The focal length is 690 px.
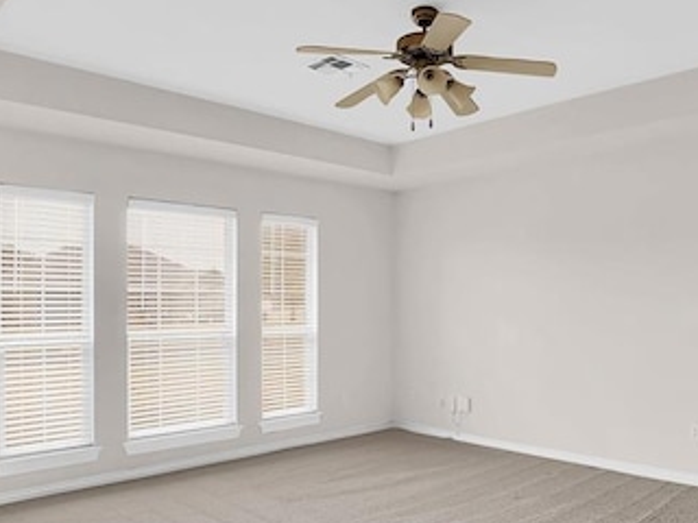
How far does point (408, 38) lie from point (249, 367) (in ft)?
11.8

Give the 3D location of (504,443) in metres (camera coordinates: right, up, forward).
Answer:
(1.41, -1.64, 6.03)

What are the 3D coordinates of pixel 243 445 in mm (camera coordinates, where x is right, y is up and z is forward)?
(-875, -1583, 6044)

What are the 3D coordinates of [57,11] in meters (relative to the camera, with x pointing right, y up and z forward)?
(-1.44, 1.25, 3.80)

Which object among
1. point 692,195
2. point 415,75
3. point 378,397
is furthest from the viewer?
point 378,397

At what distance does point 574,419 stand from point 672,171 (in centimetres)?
214

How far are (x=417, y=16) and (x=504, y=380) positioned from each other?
3.66 metres

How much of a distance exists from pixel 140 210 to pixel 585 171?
3.53 metres

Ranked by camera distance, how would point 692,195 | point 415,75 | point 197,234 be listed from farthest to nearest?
point 197,234 > point 692,195 > point 415,75

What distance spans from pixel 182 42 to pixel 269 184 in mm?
2270

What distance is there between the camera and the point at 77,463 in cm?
518

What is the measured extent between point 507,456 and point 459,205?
237 centimetres

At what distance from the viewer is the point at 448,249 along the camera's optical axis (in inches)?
262

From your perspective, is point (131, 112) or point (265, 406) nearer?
point (131, 112)

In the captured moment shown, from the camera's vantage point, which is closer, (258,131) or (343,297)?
(258,131)

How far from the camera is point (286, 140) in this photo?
5653mm

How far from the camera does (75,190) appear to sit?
528 centimetres

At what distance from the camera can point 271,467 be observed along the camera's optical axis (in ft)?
18.3

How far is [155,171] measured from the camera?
5.66 meters

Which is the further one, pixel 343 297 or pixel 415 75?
pixel 343 297

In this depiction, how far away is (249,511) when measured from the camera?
445 cm

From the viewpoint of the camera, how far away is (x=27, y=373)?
5070mm

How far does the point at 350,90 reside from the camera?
4841 mm
